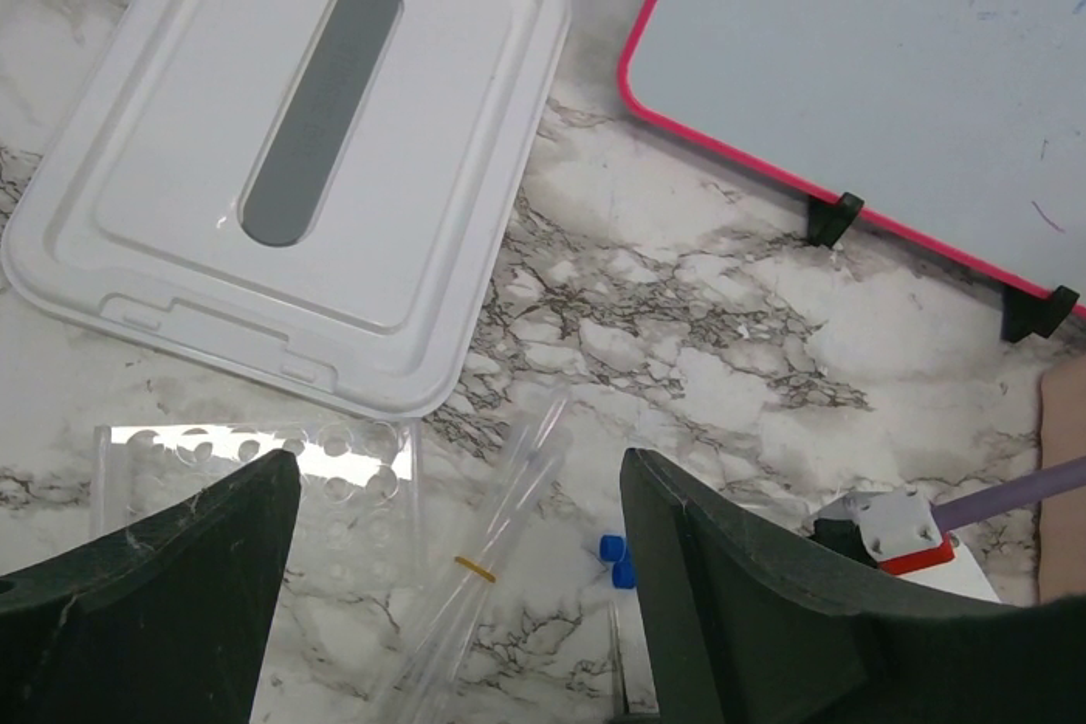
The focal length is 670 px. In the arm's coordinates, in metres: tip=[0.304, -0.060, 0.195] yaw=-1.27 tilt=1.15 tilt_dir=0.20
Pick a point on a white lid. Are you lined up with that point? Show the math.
White lid: at (372, 96)
Where the gripper would land if it went straight down: (389, 518)
Error right in the picture ≈ -0.019 m
Error up in the picture ≈ 0.215 m
Picture right, in the arm's axes = (cos(yaw), sin(yaw)) = (cos(-1.27), sin(-1.27)) = (0.296, -0.955)
Picture up, in the arm's axes = (-sin(yaw), cos(yaw)) = (0.955, 0.296)
Move = error right × picture right + error up × picture up = -0.019 × (0.296, -0.955) + 0.215 × (0.955, 0.296) = (0.200, 0.082) m
Goal = tip + move = (0.304, -0.060) + (0.200, 0.082) = (0.504, 0.022) m
Distance to move = √(0.200² + 0.082²) = 0.216 m
Lined up (within 0.02 m)? 0.216 ≥ 0.02, so no
